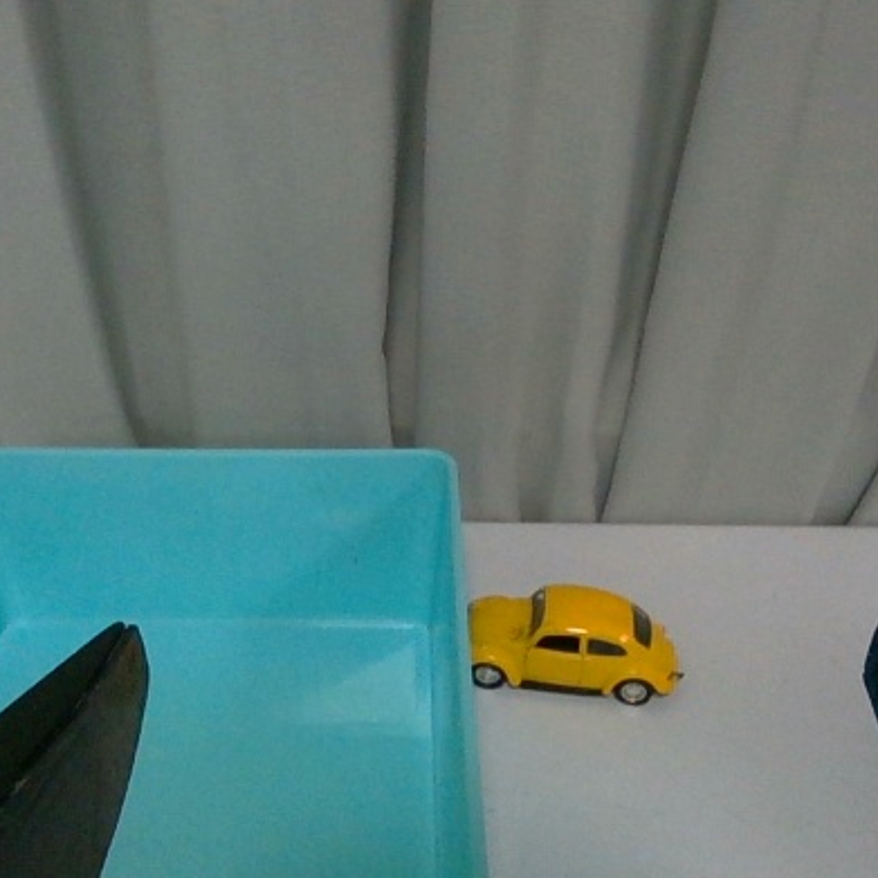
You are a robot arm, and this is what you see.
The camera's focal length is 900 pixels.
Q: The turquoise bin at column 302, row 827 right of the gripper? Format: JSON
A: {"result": false}
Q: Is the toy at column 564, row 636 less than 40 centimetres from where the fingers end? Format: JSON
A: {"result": true}
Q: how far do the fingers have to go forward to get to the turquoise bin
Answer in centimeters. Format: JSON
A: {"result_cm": 16.2}
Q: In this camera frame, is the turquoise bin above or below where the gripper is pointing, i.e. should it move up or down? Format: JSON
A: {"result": "down"}
